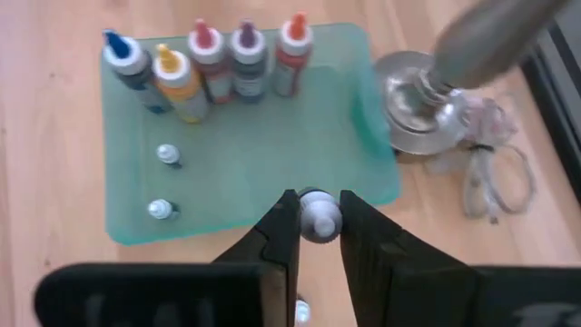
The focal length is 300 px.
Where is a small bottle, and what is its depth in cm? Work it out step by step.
Pixel: (178, 78)
Opposite edges: (163, 92), (195, 73)
Size in the image = sqrt((195 - 163)^2 + (92 - 73)^2) = 37 px
Real size ≈ 3.1 cm
Depth = focal length * real size / size in the image = 300 * 3.1 / 37 = 25.1 cm
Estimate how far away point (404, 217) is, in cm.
33.2
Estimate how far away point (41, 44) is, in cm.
32.8
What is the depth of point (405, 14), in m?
0.395
